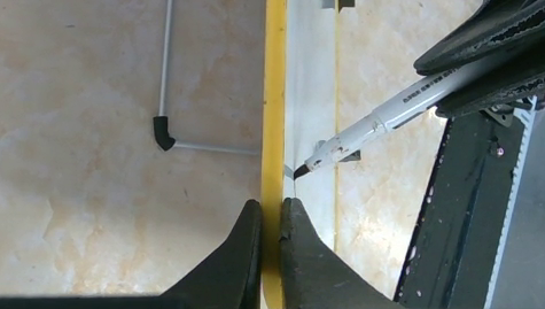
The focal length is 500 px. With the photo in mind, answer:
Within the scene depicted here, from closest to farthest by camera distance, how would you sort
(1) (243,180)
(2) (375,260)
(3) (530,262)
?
(1) (243,180) < (2) (375,260) < (3) (530,262)

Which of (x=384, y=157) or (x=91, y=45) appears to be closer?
(x=91, y=45)

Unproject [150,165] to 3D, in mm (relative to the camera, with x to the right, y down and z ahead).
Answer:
(-89, 8, 364)

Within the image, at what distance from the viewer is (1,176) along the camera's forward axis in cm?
31.4

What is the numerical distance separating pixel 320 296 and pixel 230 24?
35.8 centimetres

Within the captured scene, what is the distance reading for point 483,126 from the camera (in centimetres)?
56.1

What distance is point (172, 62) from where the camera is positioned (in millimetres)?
381

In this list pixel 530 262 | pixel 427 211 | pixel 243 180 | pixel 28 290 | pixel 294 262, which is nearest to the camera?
pixel 294 262

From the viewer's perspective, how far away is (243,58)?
0.413 meters

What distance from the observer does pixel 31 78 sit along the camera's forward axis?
32.9cm

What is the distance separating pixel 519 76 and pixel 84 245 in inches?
11.32

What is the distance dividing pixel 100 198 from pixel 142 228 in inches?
1.45

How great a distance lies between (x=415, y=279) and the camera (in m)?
0.488

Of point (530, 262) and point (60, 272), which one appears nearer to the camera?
point (60, 272)

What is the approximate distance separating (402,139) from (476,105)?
0.342m

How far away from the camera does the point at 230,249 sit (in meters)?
0.103

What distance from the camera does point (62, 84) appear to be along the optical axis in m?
0.338

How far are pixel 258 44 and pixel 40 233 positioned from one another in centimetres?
22.5

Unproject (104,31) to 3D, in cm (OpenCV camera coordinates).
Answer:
(-12.1, -8.9, 35.6)

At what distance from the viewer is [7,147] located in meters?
0.317

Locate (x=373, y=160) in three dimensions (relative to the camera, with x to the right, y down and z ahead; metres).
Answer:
(0.097, 0.006, 0.477)

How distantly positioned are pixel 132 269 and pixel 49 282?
0.177 ft

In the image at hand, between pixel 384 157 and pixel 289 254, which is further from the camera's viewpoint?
pixel 384 157
